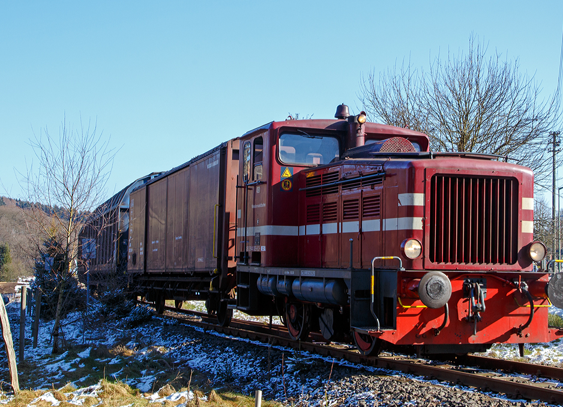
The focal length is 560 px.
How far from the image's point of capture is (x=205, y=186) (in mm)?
11818

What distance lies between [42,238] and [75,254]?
4.97 feet

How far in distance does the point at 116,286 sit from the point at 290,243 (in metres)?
7.67

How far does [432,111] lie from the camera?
17.9 meters

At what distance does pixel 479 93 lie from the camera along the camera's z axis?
1716 centimetres

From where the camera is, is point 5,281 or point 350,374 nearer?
point 350,374

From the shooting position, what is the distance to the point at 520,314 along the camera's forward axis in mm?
6932

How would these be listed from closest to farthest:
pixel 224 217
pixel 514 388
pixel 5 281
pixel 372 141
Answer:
pixel 514 388 → pixel 372 141 → pixel 224 217 → pixel 5 281

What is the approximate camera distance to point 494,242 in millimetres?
7064

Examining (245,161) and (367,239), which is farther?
(245,161)

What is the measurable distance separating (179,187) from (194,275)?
228 centimetres

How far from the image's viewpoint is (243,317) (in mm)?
16677

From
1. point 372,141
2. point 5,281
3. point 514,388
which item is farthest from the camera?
point 5,281

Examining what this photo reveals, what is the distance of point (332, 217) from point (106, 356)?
532 cm

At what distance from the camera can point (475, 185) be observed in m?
6.97

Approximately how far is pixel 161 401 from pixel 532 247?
4.99 meters

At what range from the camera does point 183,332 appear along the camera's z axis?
470 inches

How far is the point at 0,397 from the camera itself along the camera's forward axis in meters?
7.96

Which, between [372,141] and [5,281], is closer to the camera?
[372,141]

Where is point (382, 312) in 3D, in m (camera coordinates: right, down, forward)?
(1.20, 1.29, 6.75)

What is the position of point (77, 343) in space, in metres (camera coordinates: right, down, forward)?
(-4.65, 3.17, 12.60)

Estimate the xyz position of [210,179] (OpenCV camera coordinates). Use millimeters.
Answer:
(-1458, -502, 11518)

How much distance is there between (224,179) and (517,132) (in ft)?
33.2
